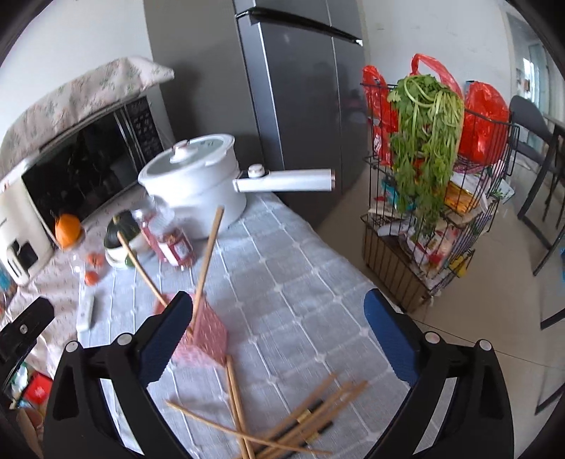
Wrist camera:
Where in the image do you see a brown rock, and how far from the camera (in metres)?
brown rock not visible
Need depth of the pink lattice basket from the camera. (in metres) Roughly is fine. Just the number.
0.25
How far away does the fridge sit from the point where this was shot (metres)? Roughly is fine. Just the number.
0.52
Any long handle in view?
yes
